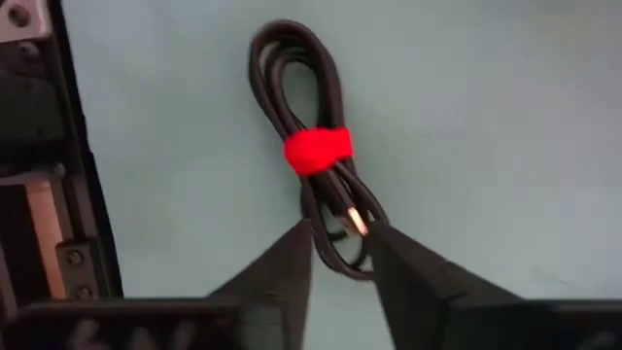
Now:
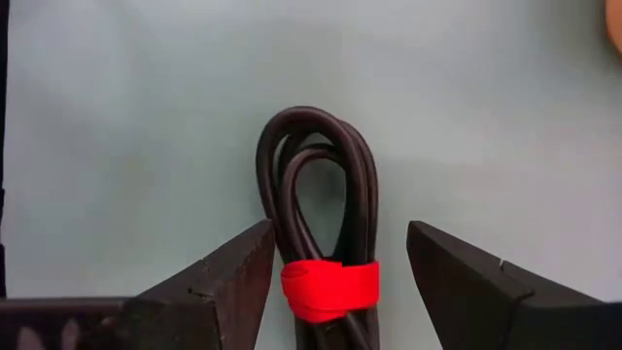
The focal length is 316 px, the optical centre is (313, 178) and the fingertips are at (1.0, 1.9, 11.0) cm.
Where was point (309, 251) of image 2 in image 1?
[299, 127]
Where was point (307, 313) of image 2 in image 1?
[306, 167]
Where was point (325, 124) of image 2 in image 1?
[299, 33]
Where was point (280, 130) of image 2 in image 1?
[264, 40]
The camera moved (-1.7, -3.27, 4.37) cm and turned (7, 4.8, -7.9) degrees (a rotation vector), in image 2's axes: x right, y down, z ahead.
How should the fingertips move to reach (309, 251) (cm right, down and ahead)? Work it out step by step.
Same point in image 1: (299, 127)
Lens distortion: small
Corrected for the turn = (299, 127) rotated by (-7, -4.8, 7.9) degrees = (277, 162)
Disparity in y = 162 - 251 = -89 px
Pixels from centre = 162 - 178 = -16 px
Depth = (focal length * move down - pixels from centre * move ahead) / disparity = (316 * (-3.27) - (-16) * 4.37) / (-89) = (-1033.32 - (-69.92)) / (-89) = -963.4 / (-89) = 10.8 cm
Right of the camera = (x - centre x) * depth / focal length = (309 - 313) * 10.8 / 316 = -0.1 cm
Down from the camera = (y - centre y) * depth / focal length = (251 - 178) * 10.8 / 316 = 2.5 cm
From the fingertips = (right, down, depth) - fingertips = (-0.1, 2.5, 10.8) - (1.0, 1.9, 11.0) = (-1.1, 0.6, -0.2) cm
Between the fingers? yes
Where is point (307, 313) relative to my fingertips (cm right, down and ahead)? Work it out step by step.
Same point in image 1: (306, 167)
Lens distortion: small
Corrected for the turn = (306, 167) rotated by (-7, -4.8, 7.9) degrees = (278, 203)
Disparity in y = 203 - 313 = -110 px
Pixels from centre = 203 - 178 = 25 px
Depth = (focal length * move down - pixels from centre * move ahead) / disparity = (316 * (-3.27) - 25 * 4.37) / (-110) = (-1033.32 - 109.25) / (-110) = -1142.57 / (-110) = 10.4 cm
Right of the camera = (x - centre x) * depth / focal length = (307 - 313) * 10.4 / 316 = -0.2 cm
Down from the camera = (y - centre y) * depth / focal length = (313 - 178) * 10.4 / 316 = 4.4 cm
From the fingertips = (right, down, depth) - fingertips = (-0.2, 4.4, 10.4) - (1.0, 1.9, 11.0) = (-1.2, 2.5, -0.6) cm
Between the fingers? no
